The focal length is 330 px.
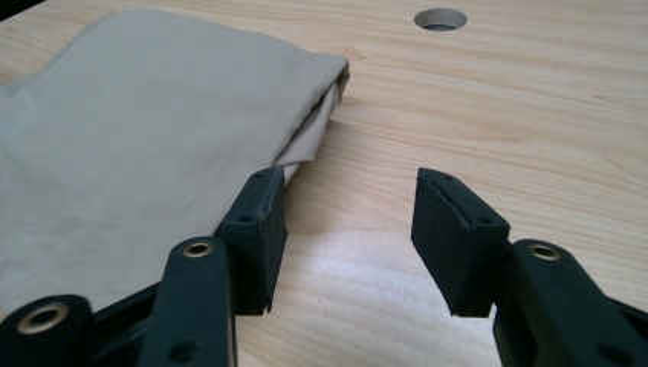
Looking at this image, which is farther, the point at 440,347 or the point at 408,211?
the point at 408,211

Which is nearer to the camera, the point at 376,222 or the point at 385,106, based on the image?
the point at 376,222

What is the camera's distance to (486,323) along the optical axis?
145mm

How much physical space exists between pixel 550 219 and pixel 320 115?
0.137 meters

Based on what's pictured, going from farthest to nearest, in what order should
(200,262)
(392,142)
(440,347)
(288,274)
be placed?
1. (392,142)
2. (288,274)
3. (440,347)
4. (200,262)

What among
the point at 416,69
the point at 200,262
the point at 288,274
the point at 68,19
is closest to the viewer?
the point at 200,262

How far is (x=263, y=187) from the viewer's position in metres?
0.089

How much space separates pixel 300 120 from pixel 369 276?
0.094 meters

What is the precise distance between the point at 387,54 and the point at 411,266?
0.202 metres

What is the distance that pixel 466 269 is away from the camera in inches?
2.90

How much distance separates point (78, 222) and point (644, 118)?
35.6 cm

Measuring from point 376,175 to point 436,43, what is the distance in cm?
16.5

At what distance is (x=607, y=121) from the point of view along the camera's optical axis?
0.215m

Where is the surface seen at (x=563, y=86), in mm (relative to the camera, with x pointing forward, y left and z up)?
(241, -175, 71)

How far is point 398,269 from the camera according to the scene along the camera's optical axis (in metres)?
0.166

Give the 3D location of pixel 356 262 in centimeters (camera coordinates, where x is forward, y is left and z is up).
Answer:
(17.1, -1.7, -4.1)

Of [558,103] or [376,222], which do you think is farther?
[558,103]

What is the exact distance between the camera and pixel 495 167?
200 millimetres

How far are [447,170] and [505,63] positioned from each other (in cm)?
13.1

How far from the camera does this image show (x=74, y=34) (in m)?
0.395

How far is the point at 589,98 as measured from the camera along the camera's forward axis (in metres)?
0.230

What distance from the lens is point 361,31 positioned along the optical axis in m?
0.326

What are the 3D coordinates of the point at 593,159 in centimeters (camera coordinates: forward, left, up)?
(19.6, -16.1, 1.4)
